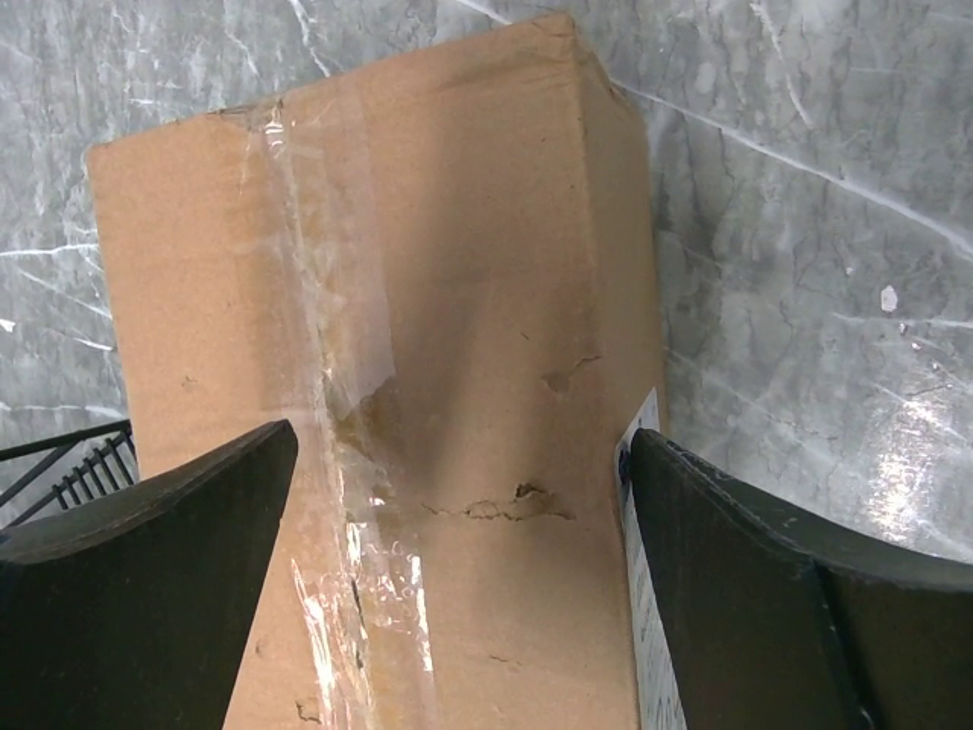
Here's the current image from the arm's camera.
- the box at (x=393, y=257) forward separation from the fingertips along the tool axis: 36 millimeters
